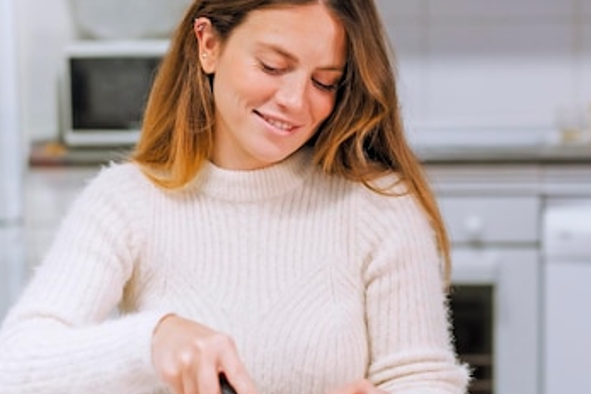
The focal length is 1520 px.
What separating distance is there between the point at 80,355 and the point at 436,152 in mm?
1946

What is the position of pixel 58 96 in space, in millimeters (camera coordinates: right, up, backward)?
(-492, 208, -3213)

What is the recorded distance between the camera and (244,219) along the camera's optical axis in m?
1.77

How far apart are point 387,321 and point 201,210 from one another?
252 millimetres

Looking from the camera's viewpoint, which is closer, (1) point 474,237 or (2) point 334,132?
(2) point 334,132

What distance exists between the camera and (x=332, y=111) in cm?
174

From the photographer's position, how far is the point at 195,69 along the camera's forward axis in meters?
1.77

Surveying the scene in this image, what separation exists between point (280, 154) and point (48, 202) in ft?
4.71

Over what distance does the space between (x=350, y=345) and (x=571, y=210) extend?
1.70m

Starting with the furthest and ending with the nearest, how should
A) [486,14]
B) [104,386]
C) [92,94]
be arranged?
[486,14], [92,94], [104,386]

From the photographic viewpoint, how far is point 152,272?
1.75 metres

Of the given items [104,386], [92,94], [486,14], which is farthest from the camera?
[486,14]

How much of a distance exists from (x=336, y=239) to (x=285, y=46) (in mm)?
255

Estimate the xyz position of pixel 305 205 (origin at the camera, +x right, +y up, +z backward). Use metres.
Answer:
(0.01, -0.01, -1.79)

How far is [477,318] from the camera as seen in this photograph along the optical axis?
11.1 ft

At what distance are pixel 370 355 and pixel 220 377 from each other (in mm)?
397

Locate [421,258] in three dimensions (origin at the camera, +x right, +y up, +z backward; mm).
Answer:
(145, -70, -1744)

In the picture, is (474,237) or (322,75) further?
(474,237)

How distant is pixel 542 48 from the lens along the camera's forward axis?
3891 mm

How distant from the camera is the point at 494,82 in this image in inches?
154

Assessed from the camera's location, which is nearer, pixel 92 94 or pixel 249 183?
pixel 249 183

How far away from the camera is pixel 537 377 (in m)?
3.35

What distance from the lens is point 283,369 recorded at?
170 cm
